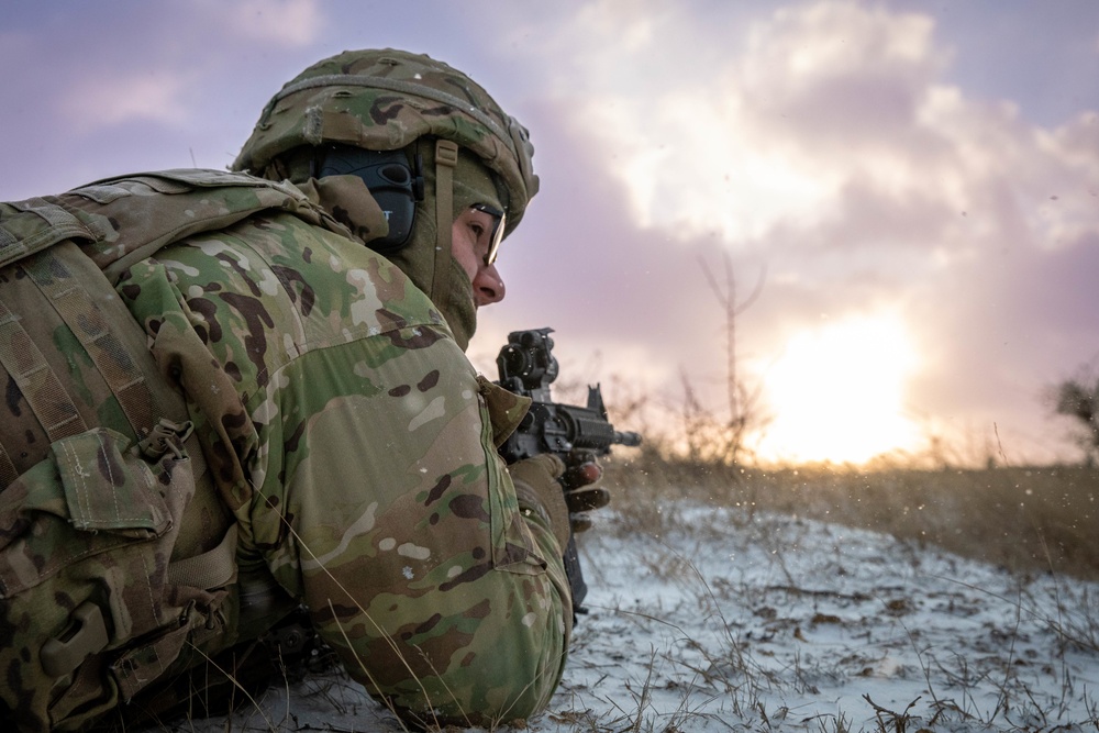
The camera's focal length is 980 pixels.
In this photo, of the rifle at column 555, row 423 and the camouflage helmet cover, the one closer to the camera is the camouflage helmet cover.
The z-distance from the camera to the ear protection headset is 90 cm.
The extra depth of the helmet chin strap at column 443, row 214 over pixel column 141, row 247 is 32 cm.
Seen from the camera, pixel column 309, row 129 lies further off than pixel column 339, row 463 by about 29 cm.
